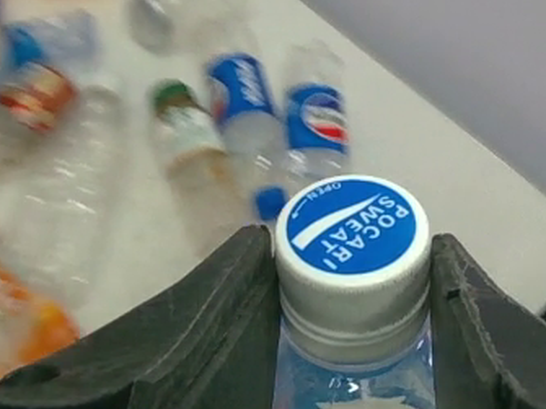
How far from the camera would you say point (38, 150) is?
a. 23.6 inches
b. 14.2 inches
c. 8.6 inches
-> a
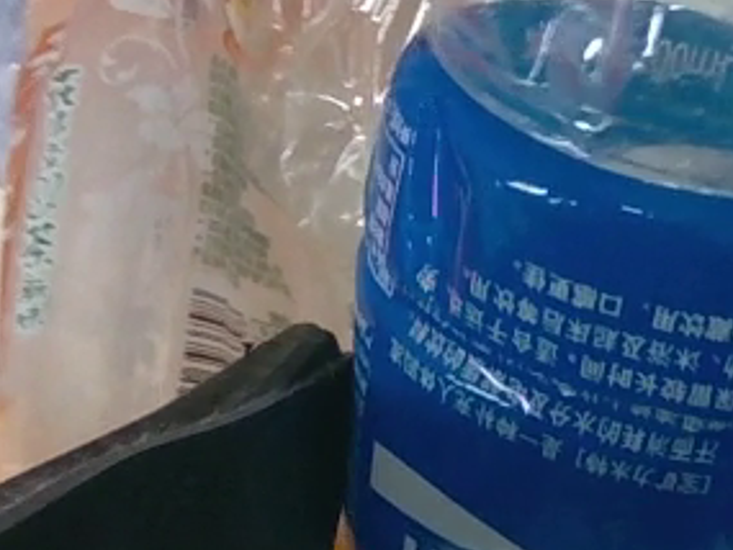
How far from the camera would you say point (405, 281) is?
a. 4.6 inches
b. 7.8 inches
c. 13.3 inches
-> a
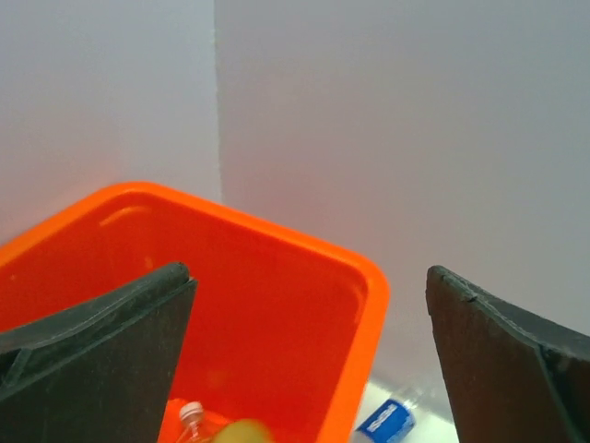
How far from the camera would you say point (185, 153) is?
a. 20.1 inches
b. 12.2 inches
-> a
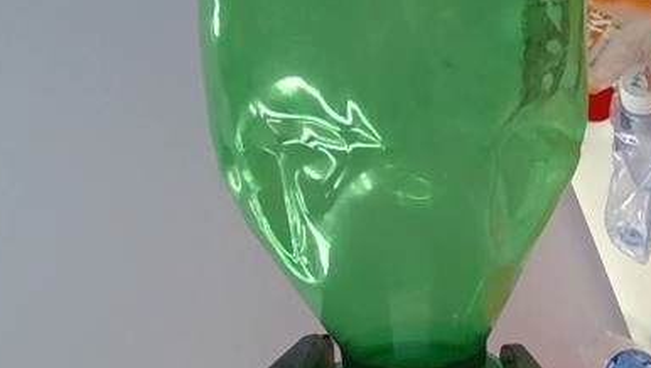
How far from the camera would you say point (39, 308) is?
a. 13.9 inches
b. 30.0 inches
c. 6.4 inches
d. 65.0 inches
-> b
